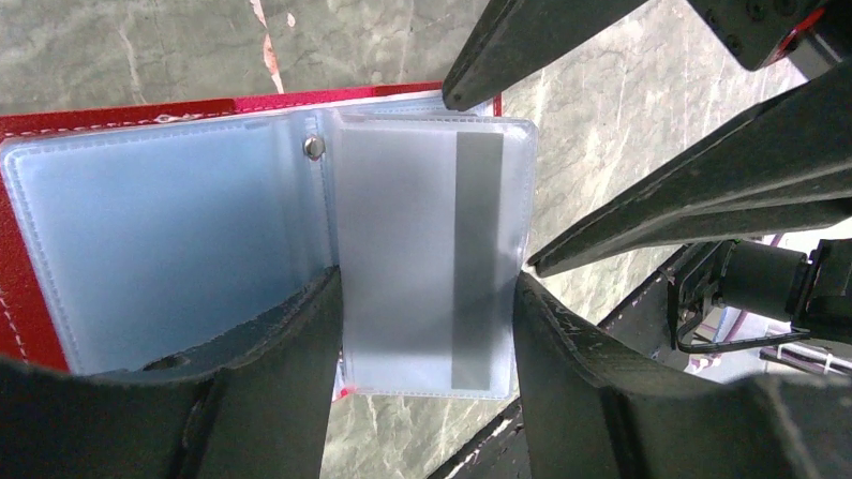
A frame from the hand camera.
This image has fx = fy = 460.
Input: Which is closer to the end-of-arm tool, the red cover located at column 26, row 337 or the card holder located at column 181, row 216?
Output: the card holder
